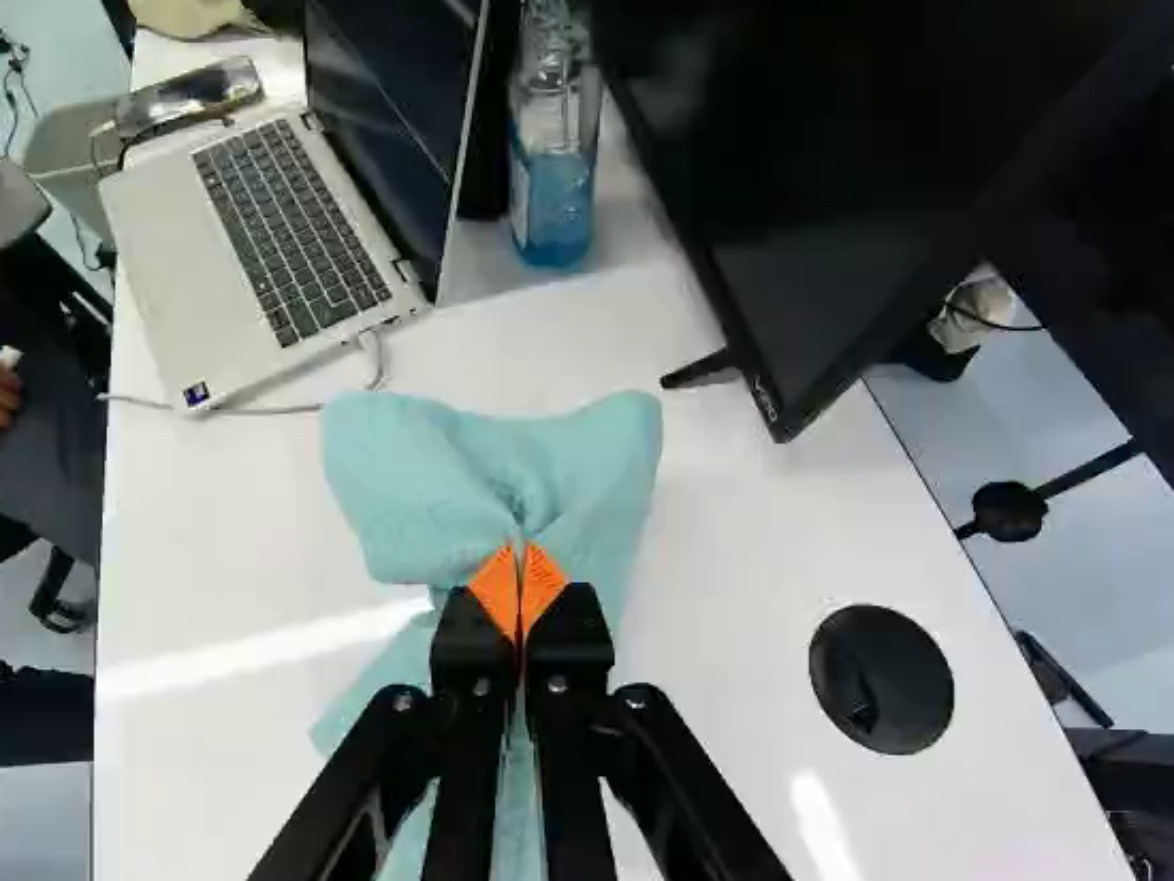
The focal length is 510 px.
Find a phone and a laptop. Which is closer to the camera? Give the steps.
Phone: pixel (208, 92), depth ≈ 55.4 cm
Laptop: pixel (278, 237), depth ≈ 46.7 cm
Compare the depths: 46.7 < 55.4
Closer to the camera: laptop
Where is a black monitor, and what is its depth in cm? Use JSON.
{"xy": [844, 118], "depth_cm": 22.6}
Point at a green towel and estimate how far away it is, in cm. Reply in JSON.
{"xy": [577, 502], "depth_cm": 19.9}
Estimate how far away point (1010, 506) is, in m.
0.370
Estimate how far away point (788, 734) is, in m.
0.313
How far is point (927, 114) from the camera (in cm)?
18.7
